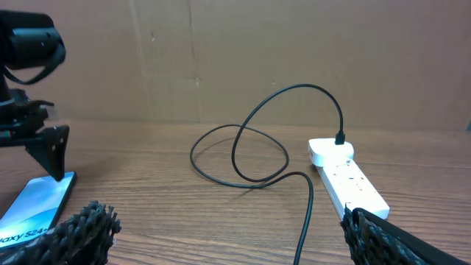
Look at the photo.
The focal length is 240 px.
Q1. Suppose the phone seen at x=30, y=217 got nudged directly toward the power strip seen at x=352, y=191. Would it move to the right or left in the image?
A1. right

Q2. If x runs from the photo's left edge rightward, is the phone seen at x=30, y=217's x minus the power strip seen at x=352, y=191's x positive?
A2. no

